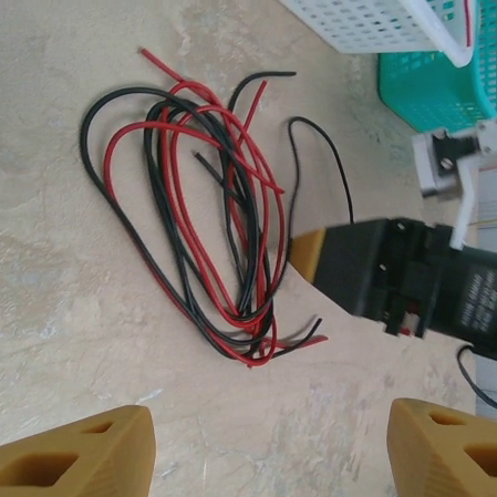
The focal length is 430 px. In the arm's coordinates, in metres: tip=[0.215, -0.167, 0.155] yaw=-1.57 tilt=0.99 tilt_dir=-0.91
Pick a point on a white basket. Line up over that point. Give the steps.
White basket: pixel (358, 27)
Spot straight below the gripper: (14, 358)
Offset right in the picture ≈ 0.202 m
Offset up in the picture ≈ 0.229 m
Picture right, in the arm's axes = (cos(yaw), sin(yaw)) = (cos(-1.57), sin(-1.57)) = (0.001, -1.000)
Picture up, in the arm's axes = (-sin(yaw), cos(yaw)) = (1.000, 0.001)
Move = offset right × picture right + offset up × picture up = 0.202 × (0.001, -1.000) + 0.229 × (1.000, 0.001) = (0.229, -0.202) m
Target = tip + move = (0.215, -0.167) + (0.229, -0.202) = (0.444, -0.369) m
Distance to move = √(0.229² + (-0.202)²) = 0.305 m
Lined up before moving (within 0.02 m)? 0.305 ≥ 0.02, so no
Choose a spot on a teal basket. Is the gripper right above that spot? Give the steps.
Teal basket: pixel (434, 94)
Spot straight below the gripper: (14, 358)
Offset right in the picture ≈ 0.320 m
Offset up in the picture ≈ 0.217 m
Picture right, in the arm's axes = (cos(yaw), sin(yaw)) = (cos(-1.57), sin(-1.57)) = (0.001, -1.000)
Picture up, in the arm's axes = (-sin(yaw), cos(yaw)) = (1.000, 0.001)
Move = offset right × picture right + offset up × picture up = 0.320 × (0.001, -1.000) + 0.217 × (1.000, 0.001) = (0.217, -0.320) m
Target = tip + move = (0.215, -0.167) + (0.217, -0.320) = (0.432, -0.487) m
Distance to move = √(0.217² + (-0.320)²) = 0.387 m
Lined up (within 0.02 m)? 0.387 ≥ 0.02, so no
